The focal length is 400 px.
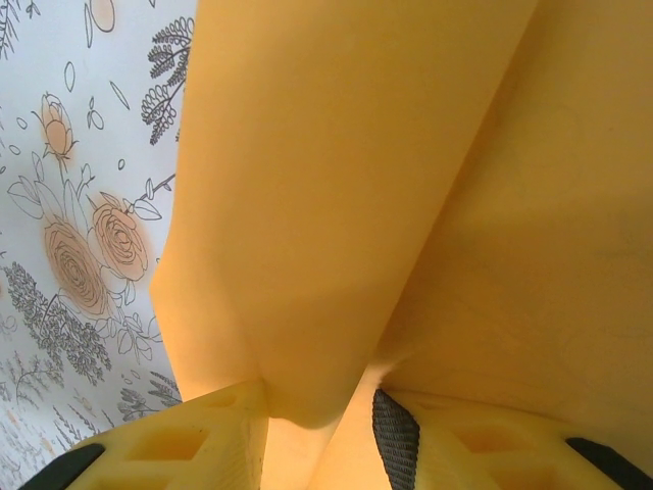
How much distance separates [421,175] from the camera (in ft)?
0.21

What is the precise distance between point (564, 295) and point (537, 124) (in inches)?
1.05

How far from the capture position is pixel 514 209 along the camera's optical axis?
0.06 metres

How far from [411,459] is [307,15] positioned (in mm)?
78

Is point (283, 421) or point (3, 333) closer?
point (283, 421)

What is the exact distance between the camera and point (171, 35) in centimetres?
8.4

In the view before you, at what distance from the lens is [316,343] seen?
0.09m

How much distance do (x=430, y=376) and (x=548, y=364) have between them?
23 mm

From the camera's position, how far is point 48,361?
0.693 feet

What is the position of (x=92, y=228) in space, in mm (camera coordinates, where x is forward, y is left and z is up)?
(133, 80, 6)

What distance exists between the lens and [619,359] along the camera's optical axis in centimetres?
6.1

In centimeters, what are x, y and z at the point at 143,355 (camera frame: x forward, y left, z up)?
(14.7, 6.9, -4.1)

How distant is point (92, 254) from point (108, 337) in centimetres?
3.8

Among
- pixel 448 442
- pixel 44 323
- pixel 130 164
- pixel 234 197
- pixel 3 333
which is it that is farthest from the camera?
pixel 3 333

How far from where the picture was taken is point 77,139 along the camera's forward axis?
11.8 cm

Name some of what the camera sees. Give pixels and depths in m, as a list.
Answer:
- paper [358, 184]: 0.070 m

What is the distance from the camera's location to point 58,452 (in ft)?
0.89

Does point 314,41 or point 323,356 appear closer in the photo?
point 314,41
